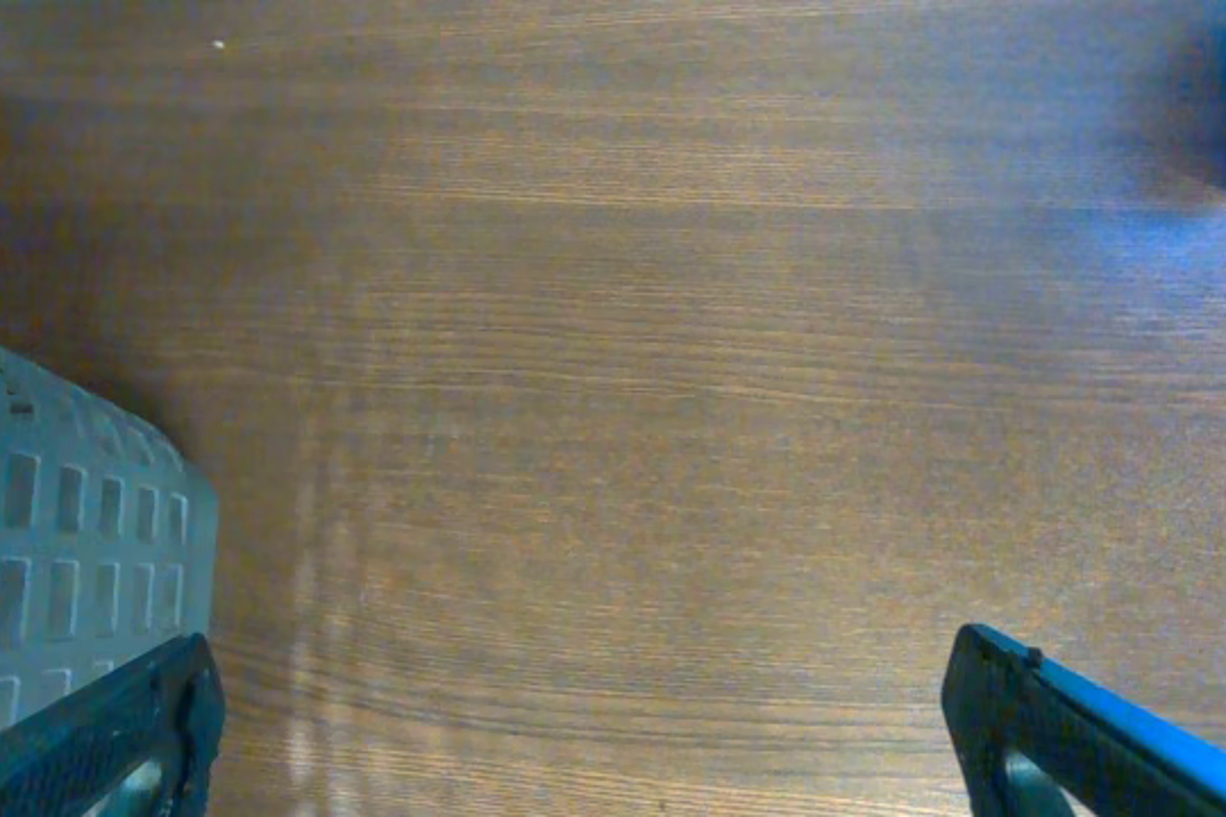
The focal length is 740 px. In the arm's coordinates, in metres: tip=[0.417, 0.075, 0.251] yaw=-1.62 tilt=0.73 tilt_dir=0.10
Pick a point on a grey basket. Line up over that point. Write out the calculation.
Grey basket: pixel (37, 509)
Spot straight below the gripper: (654, 627)
Error right in the picture ≈ -0.200 m
Error up in the picture ≈ 0.037 m
Picture right, in the arm's axes = (cos(yaw), sin(yaw)) = (cos(-1.62), sin(-1.62)) = (-0.049, -0.999)
Picture up, in the arm's axes = (-sin(yaw), cos(yaw)) = (0.999, -0.049)
Move = error right * picture right + error up * picture up = -0.200 * (-0.049, -0.999) + 0.037 * (0.999, -0.049) = (0.047, 0.198) m
Goal = tip + move = (0.417, 0.075) + (0.047, 0.198) = (0.464, 0.273) m
Distance to move = sqrt(0.047^2 + 0.198^2) = 0.204 m
Lined up to begin with (within 0.02 m)? 0.204 >= 0.02, so no
